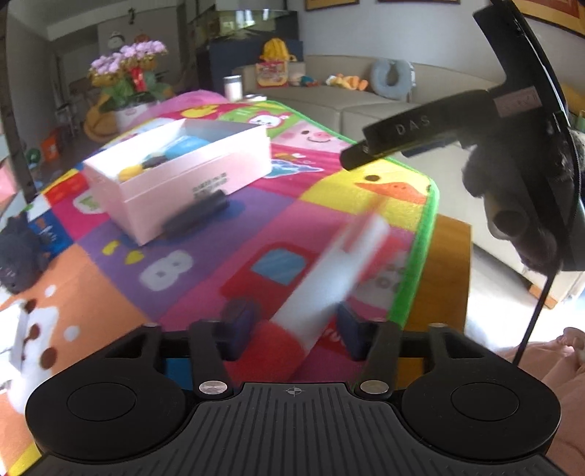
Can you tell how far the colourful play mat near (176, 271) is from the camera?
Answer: 21.4 cm.
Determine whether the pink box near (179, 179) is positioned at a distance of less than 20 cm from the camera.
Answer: No.
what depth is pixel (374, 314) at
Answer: 17.3 cm.
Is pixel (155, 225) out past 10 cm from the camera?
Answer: Yes.
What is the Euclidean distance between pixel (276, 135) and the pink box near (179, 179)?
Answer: 35.0 cm.
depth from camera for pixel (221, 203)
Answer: 28.4 cm.
